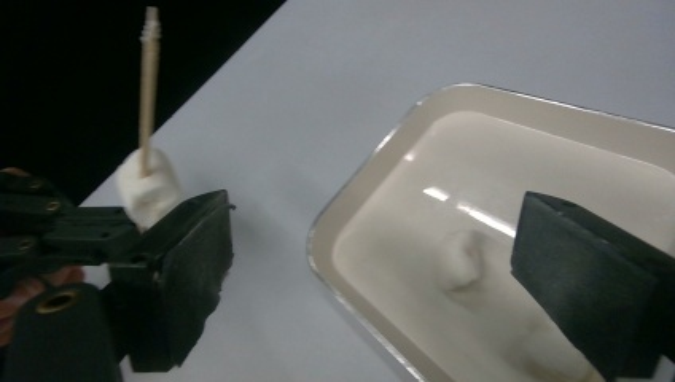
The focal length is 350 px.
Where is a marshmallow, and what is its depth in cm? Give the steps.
Position in the image: (150, 194)
Edges: (123, 198), (173, 173)
Span in the image = √((173 - 123)² + (198 - 173)²) = 56 px
Actual span ≈ 2.4 cm
Depth = focal length × actual span / span in the image = 350 × 2.4 / 56 = 15.0 cm
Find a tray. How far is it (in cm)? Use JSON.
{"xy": [413, 231], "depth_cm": 19.8}
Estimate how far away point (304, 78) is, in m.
0.344
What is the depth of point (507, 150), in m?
0.198
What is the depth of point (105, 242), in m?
0.164
